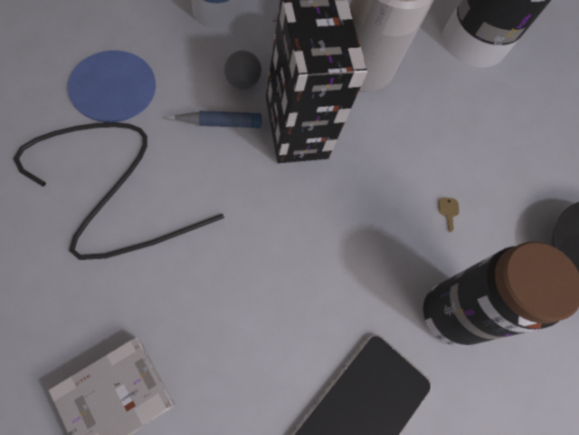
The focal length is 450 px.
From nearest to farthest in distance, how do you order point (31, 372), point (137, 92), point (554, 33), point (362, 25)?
point (31, 372) → point (362, 25) → point (137, 92) → point (554, 33)

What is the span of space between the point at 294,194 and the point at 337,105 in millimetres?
117

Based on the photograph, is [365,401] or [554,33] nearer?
[365,401]

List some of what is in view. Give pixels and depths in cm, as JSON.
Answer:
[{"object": "jar", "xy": [505, 295], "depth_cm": 34.8}, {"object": "coaster", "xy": [111, 86], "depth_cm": 52.3}]

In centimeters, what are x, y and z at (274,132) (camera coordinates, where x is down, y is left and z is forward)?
(-9.6, 1.7, 51.6)

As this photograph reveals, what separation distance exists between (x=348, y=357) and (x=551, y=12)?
57.4cm

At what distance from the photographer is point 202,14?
565 mm

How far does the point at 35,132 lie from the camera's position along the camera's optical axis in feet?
1.611

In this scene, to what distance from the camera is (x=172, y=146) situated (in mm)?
509

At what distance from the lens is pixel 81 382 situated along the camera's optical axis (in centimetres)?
38.0

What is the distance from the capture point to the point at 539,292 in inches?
13.54

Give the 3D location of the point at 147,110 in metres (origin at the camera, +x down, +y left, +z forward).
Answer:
(-0.126, 0.167, 0.522)

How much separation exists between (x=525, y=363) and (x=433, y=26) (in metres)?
0.437

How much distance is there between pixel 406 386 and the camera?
1.441 feet

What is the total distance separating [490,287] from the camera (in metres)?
0.360

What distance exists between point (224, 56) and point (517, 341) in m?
0.461

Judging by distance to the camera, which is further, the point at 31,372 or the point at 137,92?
the point at 137,92

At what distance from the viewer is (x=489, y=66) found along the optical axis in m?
0.618
